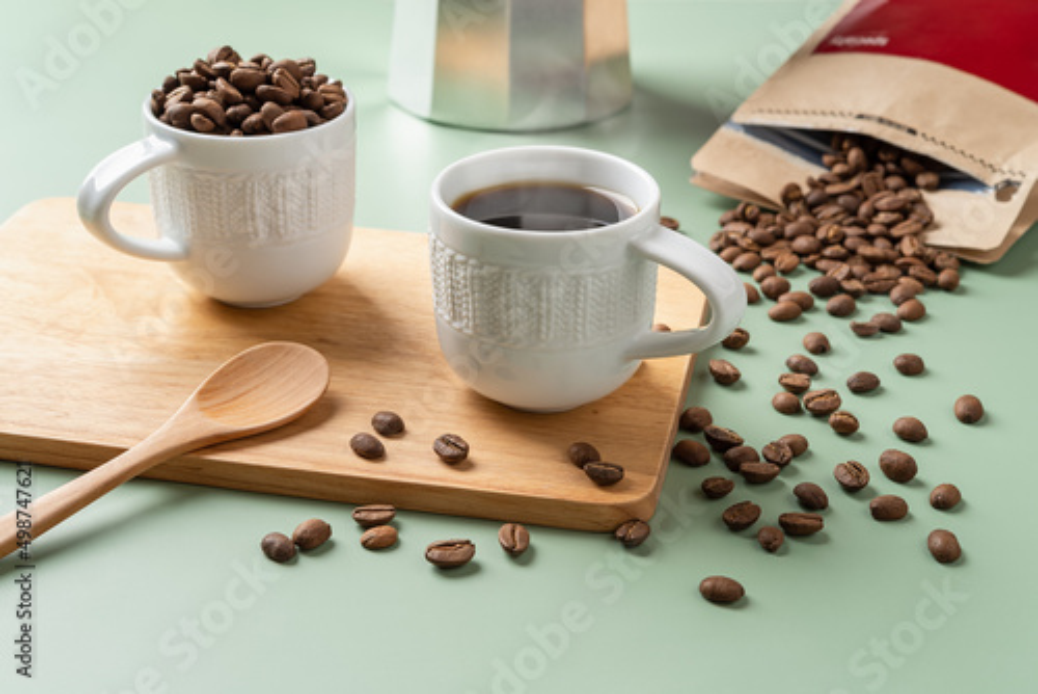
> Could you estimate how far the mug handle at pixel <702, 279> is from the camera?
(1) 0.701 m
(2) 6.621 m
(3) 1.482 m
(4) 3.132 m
1
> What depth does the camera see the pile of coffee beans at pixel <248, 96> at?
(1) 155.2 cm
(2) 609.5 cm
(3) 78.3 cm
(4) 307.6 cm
3
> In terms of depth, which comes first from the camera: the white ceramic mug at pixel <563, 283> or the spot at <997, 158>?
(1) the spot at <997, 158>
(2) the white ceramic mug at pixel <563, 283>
2
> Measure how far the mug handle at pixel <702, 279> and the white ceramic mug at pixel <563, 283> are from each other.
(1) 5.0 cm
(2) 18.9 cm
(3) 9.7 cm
1
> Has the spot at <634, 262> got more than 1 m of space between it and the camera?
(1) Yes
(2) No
2
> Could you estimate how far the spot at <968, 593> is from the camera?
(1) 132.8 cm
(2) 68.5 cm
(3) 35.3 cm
2
